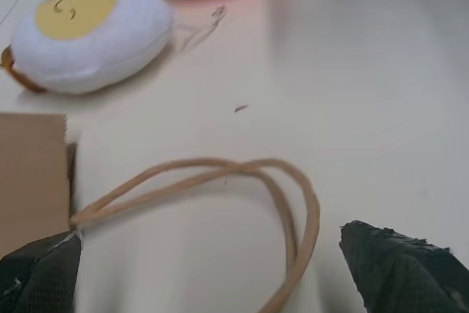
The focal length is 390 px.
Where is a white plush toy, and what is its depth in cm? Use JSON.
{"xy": [91, 37], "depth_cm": 19.4}
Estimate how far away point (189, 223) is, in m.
0.151
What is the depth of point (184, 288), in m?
0.136
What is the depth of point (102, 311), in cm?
14.0
